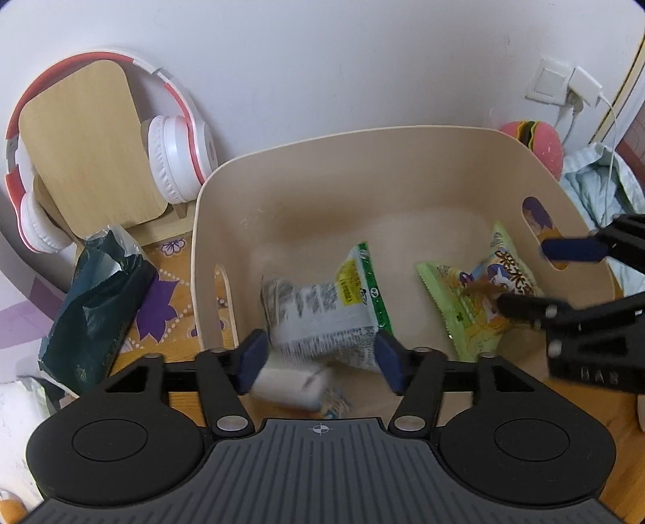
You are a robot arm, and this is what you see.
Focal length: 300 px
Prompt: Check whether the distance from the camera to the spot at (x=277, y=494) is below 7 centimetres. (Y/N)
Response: Y

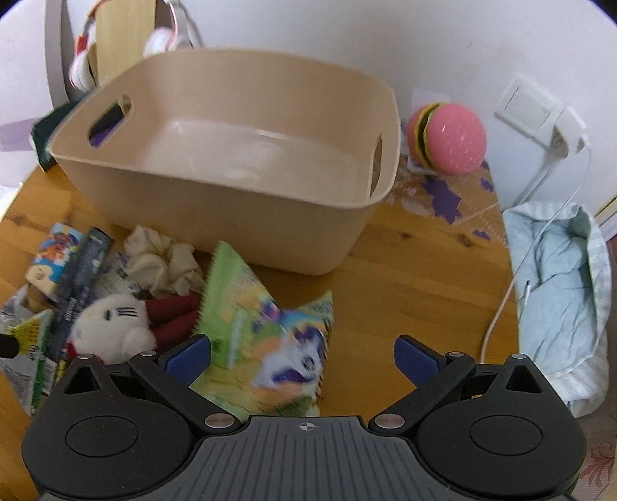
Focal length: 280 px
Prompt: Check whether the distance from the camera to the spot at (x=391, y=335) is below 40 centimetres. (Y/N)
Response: Y

